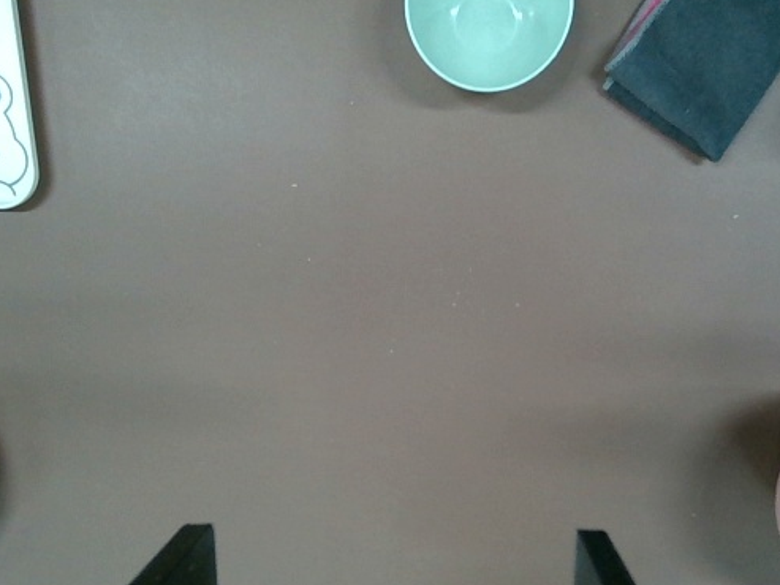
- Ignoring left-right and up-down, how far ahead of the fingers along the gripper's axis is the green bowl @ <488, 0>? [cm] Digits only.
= 34.5
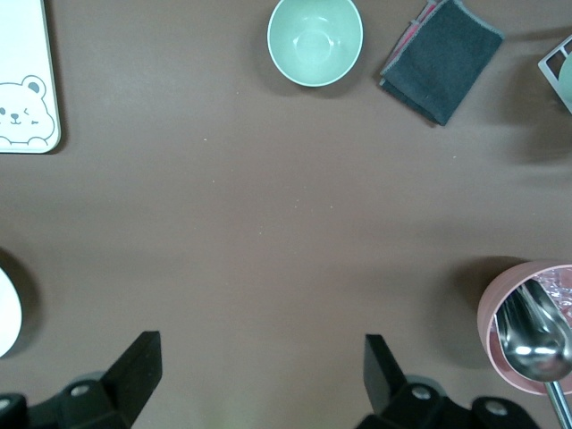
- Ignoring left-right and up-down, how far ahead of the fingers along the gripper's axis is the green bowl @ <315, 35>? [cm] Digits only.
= 34.4
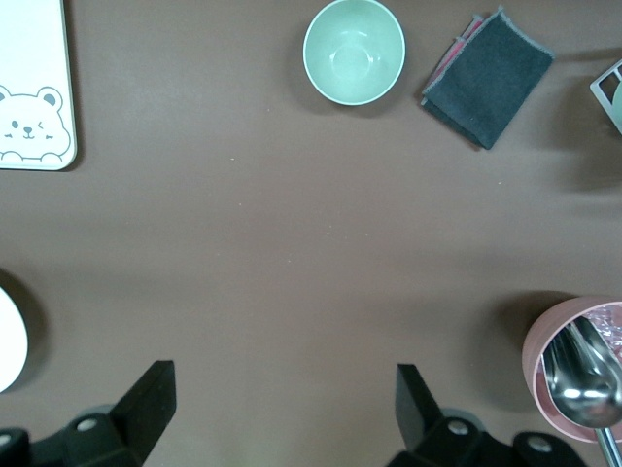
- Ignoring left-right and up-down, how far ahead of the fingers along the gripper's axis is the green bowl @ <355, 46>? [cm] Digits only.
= 35.1
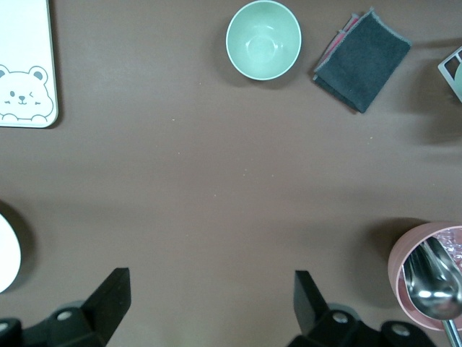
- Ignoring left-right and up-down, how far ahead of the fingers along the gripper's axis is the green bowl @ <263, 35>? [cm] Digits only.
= 35.3
